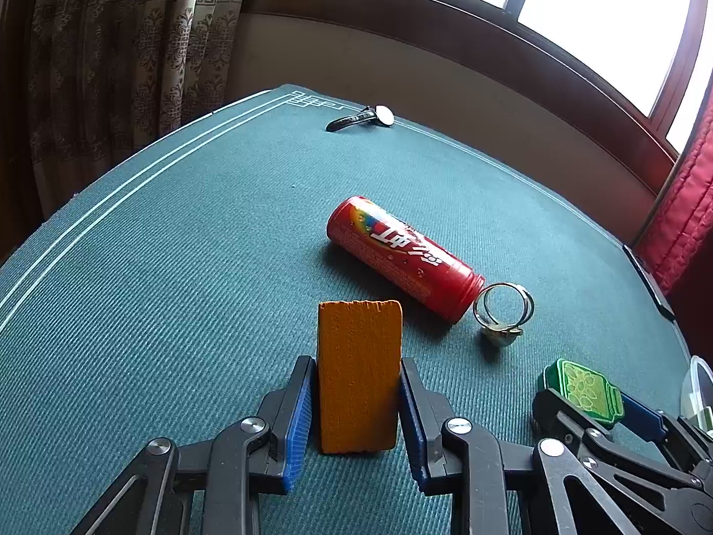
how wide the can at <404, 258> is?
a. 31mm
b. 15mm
a.
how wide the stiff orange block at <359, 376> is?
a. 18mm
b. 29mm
b.
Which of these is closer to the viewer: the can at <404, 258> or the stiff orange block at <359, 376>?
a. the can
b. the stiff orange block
b.
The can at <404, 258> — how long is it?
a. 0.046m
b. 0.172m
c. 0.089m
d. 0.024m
c.
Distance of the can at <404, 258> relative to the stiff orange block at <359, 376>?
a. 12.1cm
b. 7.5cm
b.
